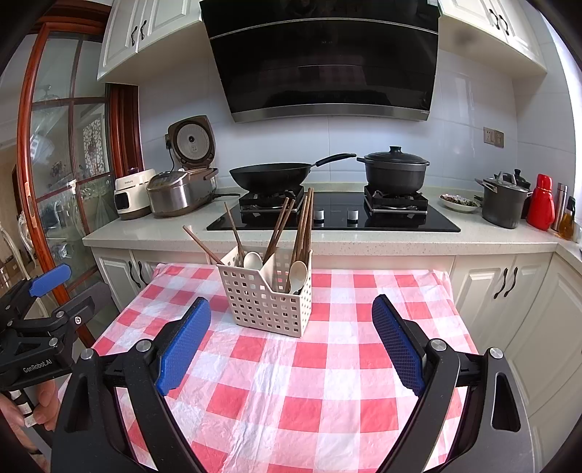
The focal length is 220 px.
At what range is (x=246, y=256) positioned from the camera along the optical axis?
40.7 centimetres

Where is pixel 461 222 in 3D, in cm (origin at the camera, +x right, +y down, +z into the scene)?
(57.7, -6.0, 60.7)

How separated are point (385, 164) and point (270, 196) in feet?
1.338

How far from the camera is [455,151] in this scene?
877mm

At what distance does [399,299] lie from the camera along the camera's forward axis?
45.8 cm

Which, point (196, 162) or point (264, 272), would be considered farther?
point (196, 162)

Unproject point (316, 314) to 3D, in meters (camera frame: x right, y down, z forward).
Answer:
(0.050, 0.153, 0.443)

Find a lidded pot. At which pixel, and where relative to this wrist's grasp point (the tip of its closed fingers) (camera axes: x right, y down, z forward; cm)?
[397, 171], offset (33.4, -25.7, 51.1)

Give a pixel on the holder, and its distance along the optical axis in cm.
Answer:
[269,298], 36.2 cm

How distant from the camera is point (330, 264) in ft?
1.919

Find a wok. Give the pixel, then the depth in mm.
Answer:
(271, 177), 711 mm

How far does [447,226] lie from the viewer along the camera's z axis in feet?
1.860

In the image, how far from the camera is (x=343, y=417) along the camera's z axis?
9.31 inches

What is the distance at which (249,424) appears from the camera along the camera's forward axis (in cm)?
23.2

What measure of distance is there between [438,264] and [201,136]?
1113 millimetres

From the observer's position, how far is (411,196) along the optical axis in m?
0.694

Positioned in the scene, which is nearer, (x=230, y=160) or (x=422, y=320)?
(x=422, y=320)

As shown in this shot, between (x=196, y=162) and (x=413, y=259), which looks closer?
(x=413, y=259)

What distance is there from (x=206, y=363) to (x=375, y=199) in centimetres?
67.0

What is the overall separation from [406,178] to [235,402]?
0.740 meters
